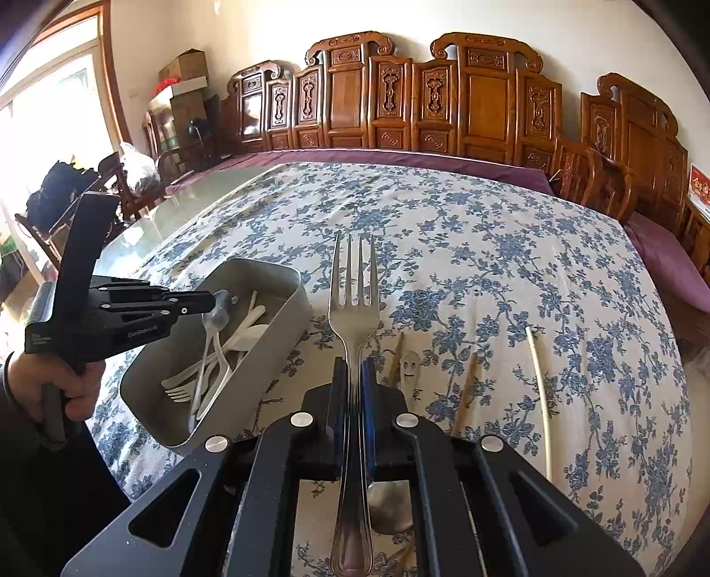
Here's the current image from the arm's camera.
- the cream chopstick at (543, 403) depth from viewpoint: 18.7 cm
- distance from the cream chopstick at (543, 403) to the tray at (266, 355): 25.1 cm
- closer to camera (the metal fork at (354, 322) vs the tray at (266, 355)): The metal fork
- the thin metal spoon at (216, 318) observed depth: 23.9 cm
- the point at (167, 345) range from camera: 24.0 cm
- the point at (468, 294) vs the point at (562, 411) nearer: The point at (562, 411)
